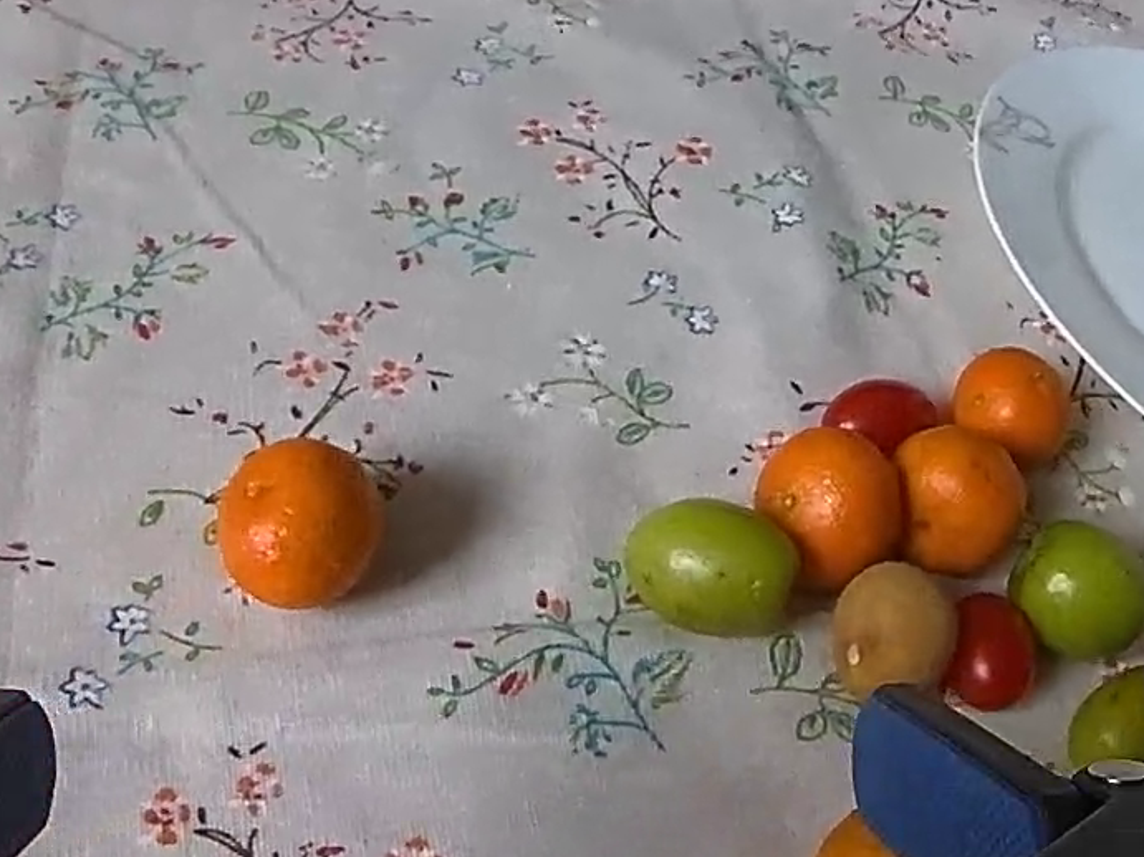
The way the floral cloth near <540, 196> must go, vertically in the frame, to land at the orange near <302, 510> is down.
Compared with the orange near <302, 510>, the floral cloth near <540, 196> sits to the right in the photo.
